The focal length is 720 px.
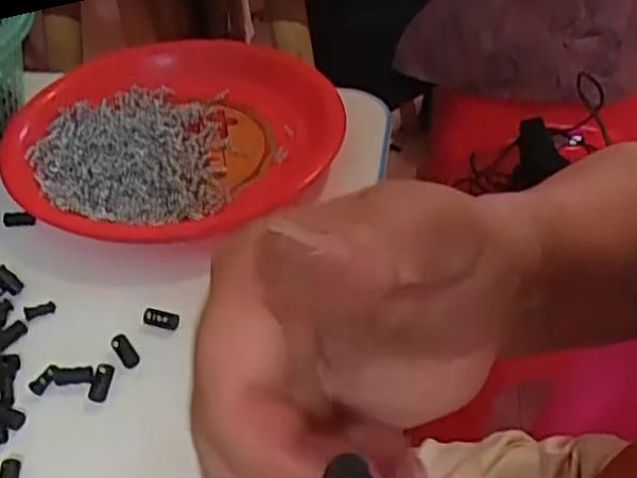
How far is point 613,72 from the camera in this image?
39.57 inches

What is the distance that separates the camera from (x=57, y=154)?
1.628 ft

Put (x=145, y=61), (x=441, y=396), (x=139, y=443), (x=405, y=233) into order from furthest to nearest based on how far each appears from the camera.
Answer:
(x=145, y=61) → (x=139, y=443) → (x=441, y=396) → (x=405, y=233)

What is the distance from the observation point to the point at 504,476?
455mm

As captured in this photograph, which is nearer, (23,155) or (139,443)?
(139,443)

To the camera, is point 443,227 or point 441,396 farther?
point 441,396

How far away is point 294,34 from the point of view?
0.687 meters

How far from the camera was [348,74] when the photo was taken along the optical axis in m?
0.977

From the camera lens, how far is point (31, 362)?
0.375 meters

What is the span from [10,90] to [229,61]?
16.6 centimetres

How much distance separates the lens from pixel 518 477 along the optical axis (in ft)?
1.487

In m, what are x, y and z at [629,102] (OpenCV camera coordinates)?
(0.432, -0.190, 1.012)

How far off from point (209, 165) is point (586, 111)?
633 mm

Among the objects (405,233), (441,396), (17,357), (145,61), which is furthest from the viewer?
(145,61)

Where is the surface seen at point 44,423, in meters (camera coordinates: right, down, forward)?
(-0.134, 0.090, 0.348)

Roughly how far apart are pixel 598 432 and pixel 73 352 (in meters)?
0.345

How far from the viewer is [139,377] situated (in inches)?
14.40

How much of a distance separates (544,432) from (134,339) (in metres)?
0.292

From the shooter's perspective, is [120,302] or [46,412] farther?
[120,302]

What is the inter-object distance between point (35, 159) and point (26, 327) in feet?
0.494

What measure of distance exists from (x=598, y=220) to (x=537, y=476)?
0.225 m

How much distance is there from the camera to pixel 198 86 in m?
0.580

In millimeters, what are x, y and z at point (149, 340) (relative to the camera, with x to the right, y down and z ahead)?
(-91, 54, 383)
